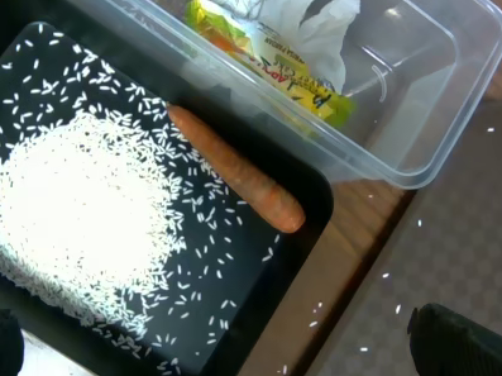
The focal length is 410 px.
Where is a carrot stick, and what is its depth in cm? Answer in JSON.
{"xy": [262, 193], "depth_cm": 29.0}
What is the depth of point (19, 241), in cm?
28.8
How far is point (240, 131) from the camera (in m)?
0.29
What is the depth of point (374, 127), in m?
0.33
